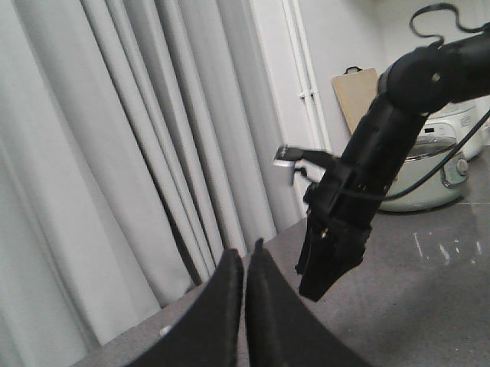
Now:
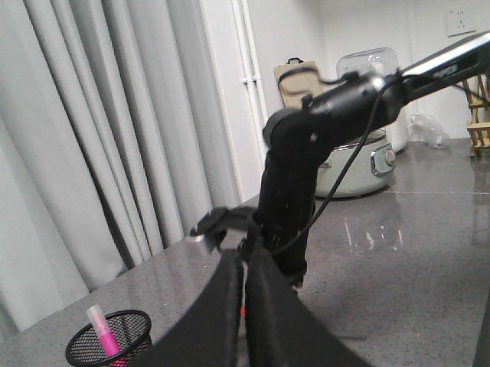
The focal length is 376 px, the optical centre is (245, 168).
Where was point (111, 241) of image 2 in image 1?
[179, 258]
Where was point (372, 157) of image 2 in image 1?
[442, 167]
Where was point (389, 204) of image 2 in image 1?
[463, 217]
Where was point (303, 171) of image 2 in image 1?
moved
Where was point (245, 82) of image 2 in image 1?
[302, 97]
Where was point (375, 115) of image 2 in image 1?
moved
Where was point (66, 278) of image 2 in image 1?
[140, 294]
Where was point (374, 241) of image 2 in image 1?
[449, 256]
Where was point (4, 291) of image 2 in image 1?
[86, 307]
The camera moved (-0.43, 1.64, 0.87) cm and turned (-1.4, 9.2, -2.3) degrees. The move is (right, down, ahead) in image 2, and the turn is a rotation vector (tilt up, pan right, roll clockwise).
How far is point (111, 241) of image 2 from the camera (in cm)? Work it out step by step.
Match in image 1: (179, 258)
Lens distortion: small
Without the rotation = (179, 258) rotated by (1.4, -9.2, 2.3) degrees = (111, 248)
Parallax in y = 248 - 241 = 7 px, too small to triangulate
Depth: about 81.1 cm
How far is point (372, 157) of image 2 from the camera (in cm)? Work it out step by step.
Match in image 1: (442, 167)
Lens distortion: small
Without the rotation = (442, 167) rotated by (1.4, -9.2, 2.3) degrees = (371, 164)
Parallax in y = 164 - 157 = 7 px, too small to triangulate
Depth: about 92.2 cm
